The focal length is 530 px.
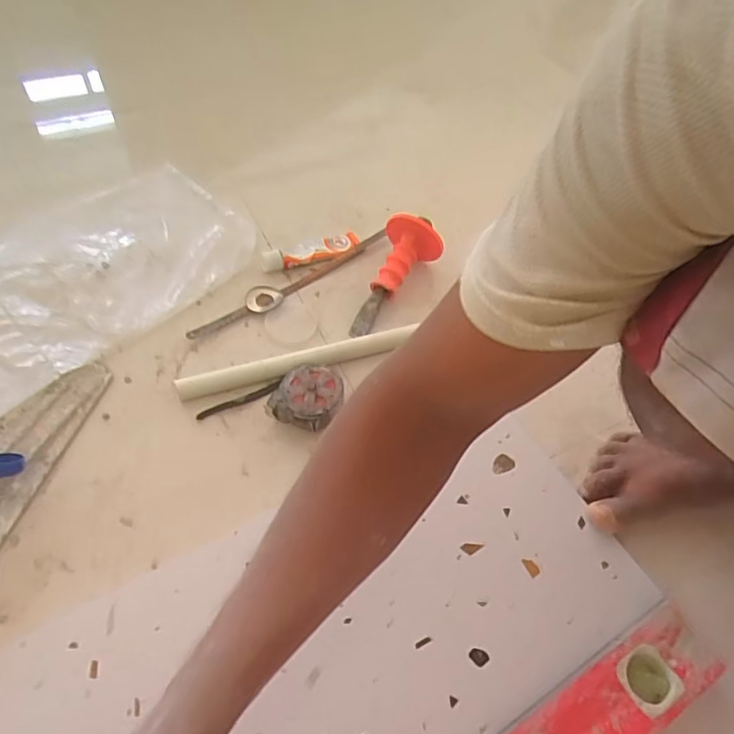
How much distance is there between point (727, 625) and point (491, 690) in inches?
8.93

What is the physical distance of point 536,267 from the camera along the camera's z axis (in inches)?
9.08

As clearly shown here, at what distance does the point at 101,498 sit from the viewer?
488 mm

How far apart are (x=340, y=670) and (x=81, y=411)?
349 millimetres

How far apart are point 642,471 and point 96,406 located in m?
0.547

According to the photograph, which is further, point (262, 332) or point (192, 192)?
point (192, 192)

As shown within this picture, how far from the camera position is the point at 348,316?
65.5 cm

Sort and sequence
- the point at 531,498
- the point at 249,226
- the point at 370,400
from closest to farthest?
the point at 370,400 → the point at 531,498 → the point at 249,226

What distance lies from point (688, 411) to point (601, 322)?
0.174 feet

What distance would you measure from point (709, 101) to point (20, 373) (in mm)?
610

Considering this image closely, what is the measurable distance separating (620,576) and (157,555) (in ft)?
1.338

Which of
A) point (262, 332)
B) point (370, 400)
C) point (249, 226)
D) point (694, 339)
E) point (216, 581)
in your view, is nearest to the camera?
point (694, 339)

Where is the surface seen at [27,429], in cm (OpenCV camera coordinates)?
(-32.6, 6.0, 51.8)

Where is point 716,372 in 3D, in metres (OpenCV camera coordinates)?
(0.123, 0.002, 0.185)

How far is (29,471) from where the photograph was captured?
0.497 metres

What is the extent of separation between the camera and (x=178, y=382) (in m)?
0.551

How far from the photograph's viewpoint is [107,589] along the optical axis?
441mm

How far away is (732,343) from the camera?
18.2cm

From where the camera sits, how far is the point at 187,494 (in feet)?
1.652

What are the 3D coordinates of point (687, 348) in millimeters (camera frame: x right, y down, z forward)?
(118, -7, 193)

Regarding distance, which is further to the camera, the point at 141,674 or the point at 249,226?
the point at 249,226

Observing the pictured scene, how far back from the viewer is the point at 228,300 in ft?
2.140

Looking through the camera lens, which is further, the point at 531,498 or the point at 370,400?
the point at 531,498
